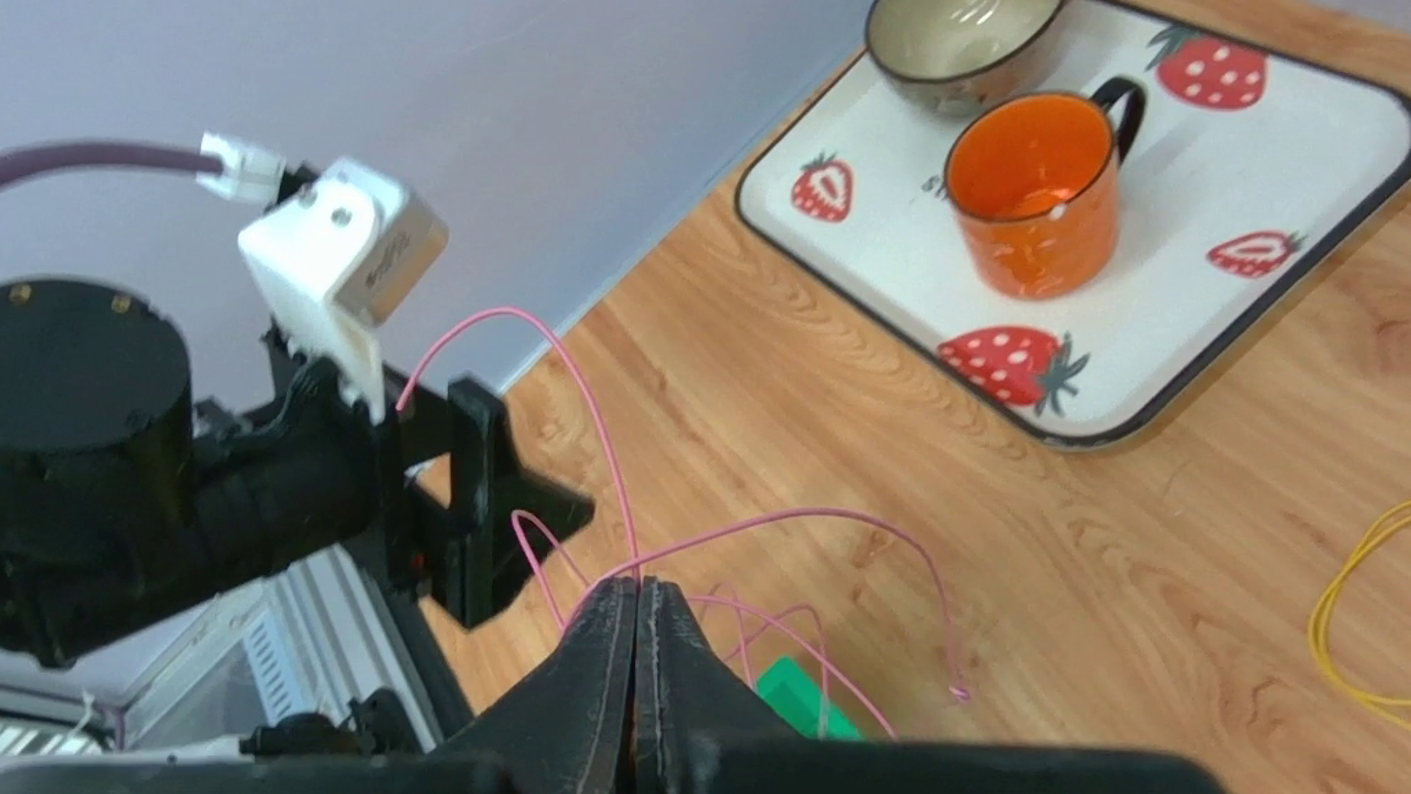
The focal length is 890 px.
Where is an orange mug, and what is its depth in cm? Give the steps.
Pixel: (1035, 156)
Edge pixels: (1012, 295), (1055, 92)
Size in pixels = √((1055 − 1012)² + (295 − 92)²) = 208 px
Actual size ≈ 11.3 cm
Depth = focal length × actual size / size in pixels = 890 × 11.3 / 208 = 48.4 cm
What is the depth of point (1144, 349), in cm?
50.2
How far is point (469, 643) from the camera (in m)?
0.67
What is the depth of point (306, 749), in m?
0.54
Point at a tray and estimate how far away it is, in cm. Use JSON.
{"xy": [1255, 181], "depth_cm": 50.6}
